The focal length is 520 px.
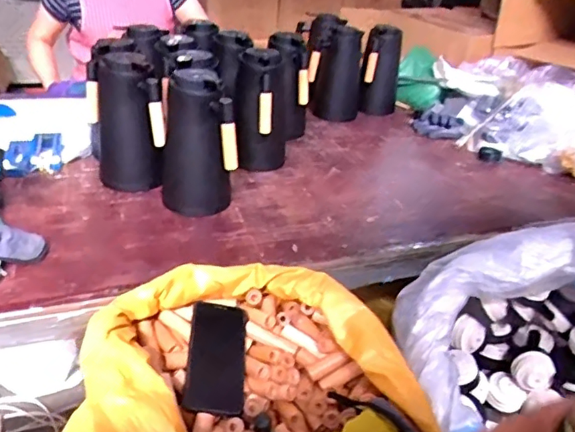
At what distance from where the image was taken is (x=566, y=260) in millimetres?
811

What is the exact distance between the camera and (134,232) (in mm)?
906

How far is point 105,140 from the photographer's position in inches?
39.98

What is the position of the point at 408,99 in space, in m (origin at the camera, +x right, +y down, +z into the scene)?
(0.348, -0.334, 1.485)

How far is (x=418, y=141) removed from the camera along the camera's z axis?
4.263ft

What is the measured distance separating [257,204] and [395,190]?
0.291m

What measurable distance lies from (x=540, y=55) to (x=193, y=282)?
1355mm

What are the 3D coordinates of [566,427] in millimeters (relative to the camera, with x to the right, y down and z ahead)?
(204, 154, 378)

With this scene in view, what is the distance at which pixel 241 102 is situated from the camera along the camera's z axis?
3.493ft

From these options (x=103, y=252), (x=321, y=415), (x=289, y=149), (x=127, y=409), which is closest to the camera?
(x=127, y=409)

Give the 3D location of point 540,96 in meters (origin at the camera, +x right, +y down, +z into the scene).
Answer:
(0.615, -0.291, 1.257)

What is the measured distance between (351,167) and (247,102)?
0.287 m

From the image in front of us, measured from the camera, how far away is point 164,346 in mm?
704

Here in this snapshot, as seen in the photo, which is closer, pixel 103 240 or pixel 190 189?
pixel 103 240

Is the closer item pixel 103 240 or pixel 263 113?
pixel 103 240

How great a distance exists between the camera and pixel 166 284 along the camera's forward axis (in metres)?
0.724

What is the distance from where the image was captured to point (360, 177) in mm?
1137

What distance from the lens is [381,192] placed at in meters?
1.087

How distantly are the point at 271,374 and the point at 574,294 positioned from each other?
0.539 meters

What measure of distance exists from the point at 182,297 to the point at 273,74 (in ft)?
1.696

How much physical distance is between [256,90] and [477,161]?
559 millimetres

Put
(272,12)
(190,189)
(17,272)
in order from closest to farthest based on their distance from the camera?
(17,272), (190,189), (272,12)

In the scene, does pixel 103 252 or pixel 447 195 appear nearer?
pixel 103 252
